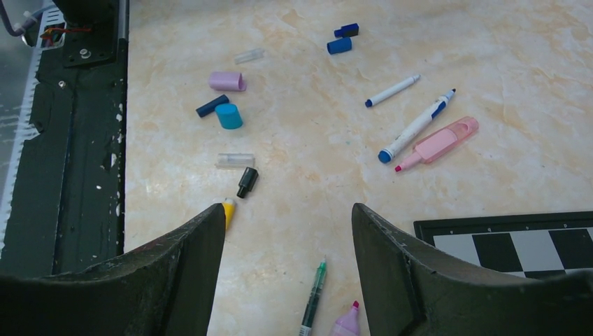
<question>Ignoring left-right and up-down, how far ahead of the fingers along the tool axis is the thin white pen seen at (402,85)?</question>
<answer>243 mm</answer>
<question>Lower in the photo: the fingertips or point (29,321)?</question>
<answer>point (29,321)</answer>
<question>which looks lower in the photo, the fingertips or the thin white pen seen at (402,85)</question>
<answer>the fingertips</answer>
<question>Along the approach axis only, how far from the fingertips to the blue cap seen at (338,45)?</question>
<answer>307 mm</answer>
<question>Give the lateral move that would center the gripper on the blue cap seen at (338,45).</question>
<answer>61 mm to the right</answer>
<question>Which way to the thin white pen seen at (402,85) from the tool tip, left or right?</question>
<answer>right</answer>
